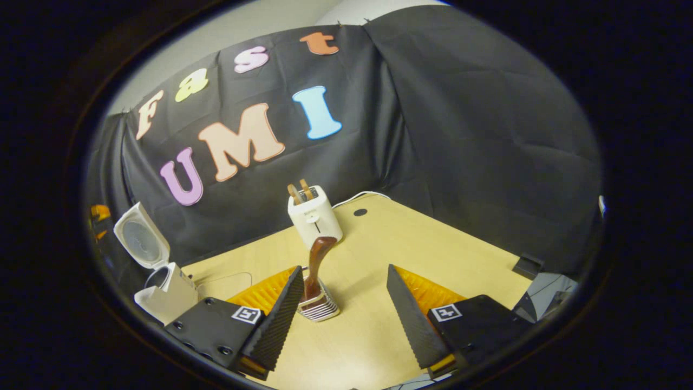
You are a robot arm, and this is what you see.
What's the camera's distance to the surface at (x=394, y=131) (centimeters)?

82.6 cm.

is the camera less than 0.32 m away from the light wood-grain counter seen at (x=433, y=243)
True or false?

False.

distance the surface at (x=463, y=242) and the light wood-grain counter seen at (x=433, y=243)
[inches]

3.3 in.

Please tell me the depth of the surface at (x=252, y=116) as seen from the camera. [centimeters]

64.3 cm.

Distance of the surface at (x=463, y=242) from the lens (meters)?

0.359 m.

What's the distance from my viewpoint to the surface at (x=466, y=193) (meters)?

0.682 m.

